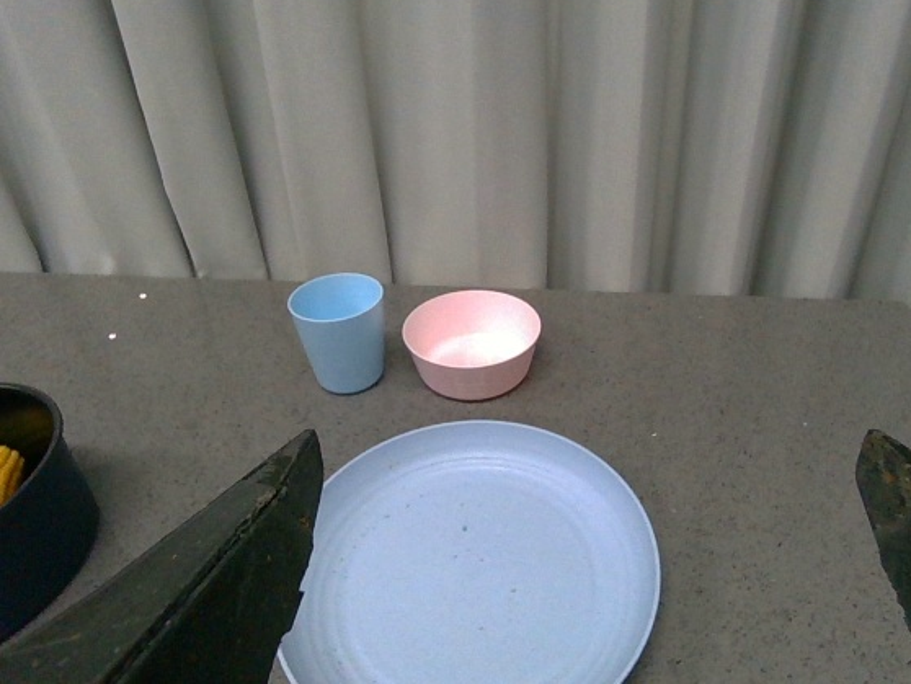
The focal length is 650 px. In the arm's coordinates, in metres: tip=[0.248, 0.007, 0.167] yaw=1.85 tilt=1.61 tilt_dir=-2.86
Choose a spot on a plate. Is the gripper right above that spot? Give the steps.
Plate: at (474, 562)
Where the gripper would land: below the picture
Error right in the picture: about -0.047 m
Error up in the picture: about 0.201 m
Picture right, in the arm's axes = (cos(yaw), sin(yaw)) = (cos(1.85), sin(1.85)) = (-0.276, 0.961)
Picture up, in the arm's axes = (-sin(yaw), cos(yaw)) = (-0.961, -0.276)
Move = error right * picture right + error up * picture up = -0.047 * (-0.276, 0.961) + 0.201 * (-0.961, -0.276) = (-0.180, -0.101) m
New position = tip + move = (0.248, 0.007) + (-0.180, -0.101) = (0.068, -0.094) m
Length of the move = sqrt((-0.180)^2 + (-0.101)^2) = 0.206 m
Lined up (within 0.02 m)? 0.206 >= 0.02, so no
